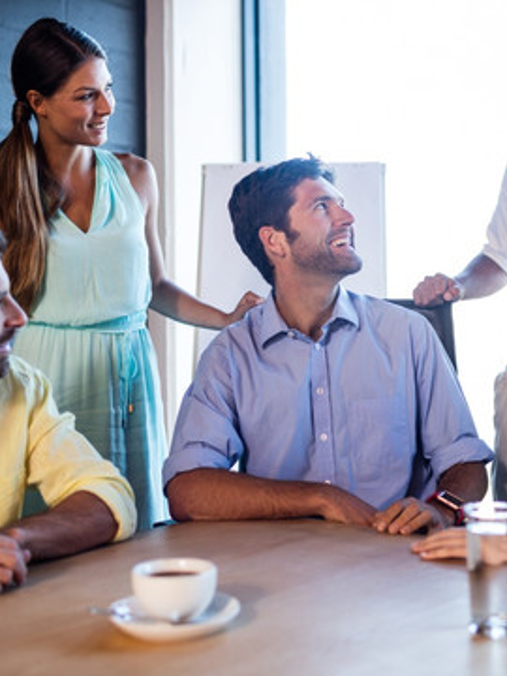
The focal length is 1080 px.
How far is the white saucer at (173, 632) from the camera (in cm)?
114.6
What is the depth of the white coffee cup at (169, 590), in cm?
114.5
